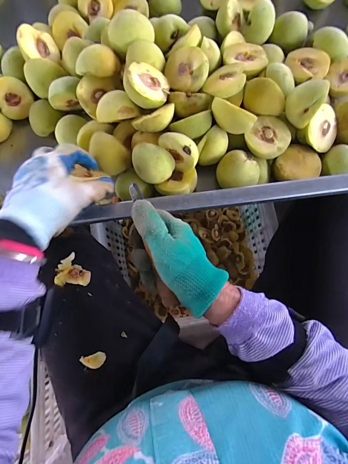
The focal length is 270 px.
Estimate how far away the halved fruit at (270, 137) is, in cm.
36.1
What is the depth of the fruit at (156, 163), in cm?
33.9
